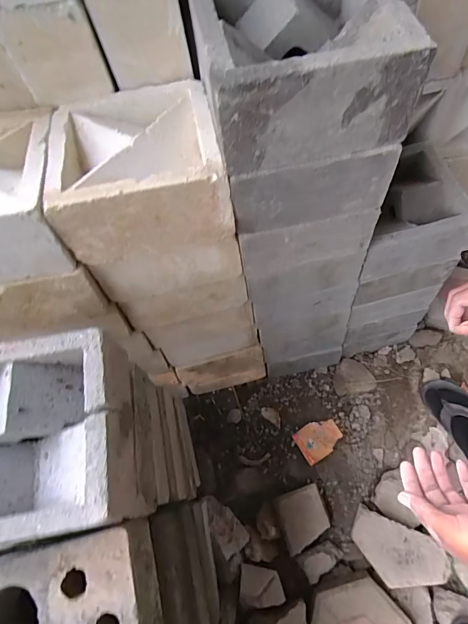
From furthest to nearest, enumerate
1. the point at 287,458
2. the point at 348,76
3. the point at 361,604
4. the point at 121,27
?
the point at 287,458
the point at 361,604
the point at 121,27
the point at 348,76

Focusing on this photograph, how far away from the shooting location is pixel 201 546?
0.689m

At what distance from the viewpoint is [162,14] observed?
42.4 cm

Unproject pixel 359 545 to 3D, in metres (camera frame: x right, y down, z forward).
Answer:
(0.275, 0.511, 0.801)

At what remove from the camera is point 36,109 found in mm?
494

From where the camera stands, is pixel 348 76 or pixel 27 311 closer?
pixel 348 76

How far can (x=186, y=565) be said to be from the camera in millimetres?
575

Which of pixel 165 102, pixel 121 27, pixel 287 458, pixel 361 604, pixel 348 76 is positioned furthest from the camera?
pixel 287 458

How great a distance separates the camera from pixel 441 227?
1.956 ft

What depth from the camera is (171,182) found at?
1.315 ft

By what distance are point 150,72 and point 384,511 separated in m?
0.952

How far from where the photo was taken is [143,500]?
1.571 ft

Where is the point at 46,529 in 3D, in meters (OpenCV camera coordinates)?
(-0.176, 0.205, 0.362)

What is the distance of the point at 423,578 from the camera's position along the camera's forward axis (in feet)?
2.409

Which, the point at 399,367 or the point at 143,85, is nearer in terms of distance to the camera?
the point at 143,85

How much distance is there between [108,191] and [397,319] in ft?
2.343

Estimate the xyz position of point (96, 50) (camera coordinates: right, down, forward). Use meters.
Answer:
(-0.163, -0.311, 0.457)

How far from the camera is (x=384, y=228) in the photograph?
0.626 metres

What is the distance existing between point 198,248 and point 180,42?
0.797ft

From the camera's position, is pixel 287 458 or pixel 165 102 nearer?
pixel 165 102

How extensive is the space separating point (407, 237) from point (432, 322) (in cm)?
55.5

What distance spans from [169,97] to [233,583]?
0.929 metres

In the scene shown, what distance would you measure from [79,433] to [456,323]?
468 mm
